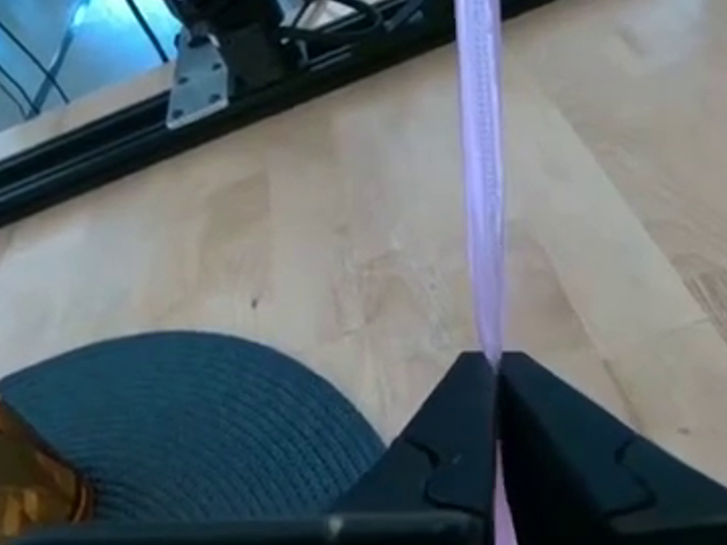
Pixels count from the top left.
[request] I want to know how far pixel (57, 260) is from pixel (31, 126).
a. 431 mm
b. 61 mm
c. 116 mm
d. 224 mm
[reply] d. 224 mm
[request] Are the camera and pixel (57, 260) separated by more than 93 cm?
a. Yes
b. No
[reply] b. No
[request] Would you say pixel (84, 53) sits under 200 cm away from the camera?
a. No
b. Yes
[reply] a. No
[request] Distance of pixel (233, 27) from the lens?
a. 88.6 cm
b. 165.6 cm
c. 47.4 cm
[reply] c. 47.4 cm
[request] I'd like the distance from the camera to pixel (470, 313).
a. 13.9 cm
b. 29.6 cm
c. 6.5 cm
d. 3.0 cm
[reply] b. 29.6 cm
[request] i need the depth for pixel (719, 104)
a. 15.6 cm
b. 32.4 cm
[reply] b. 32.4 cm
